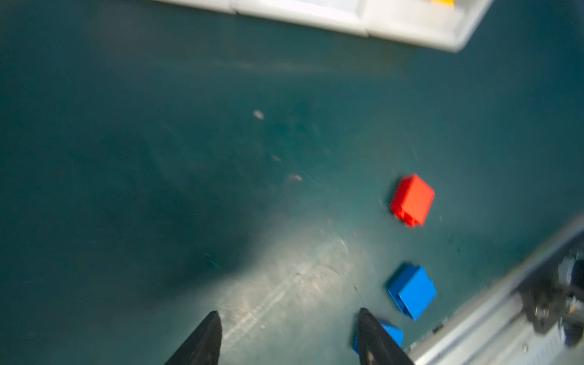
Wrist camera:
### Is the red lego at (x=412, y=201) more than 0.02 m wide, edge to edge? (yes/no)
yes

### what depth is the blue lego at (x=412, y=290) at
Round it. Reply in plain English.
The estimated depth of the blue lego at (x=412, y=290) from the camera is 0.20 m.

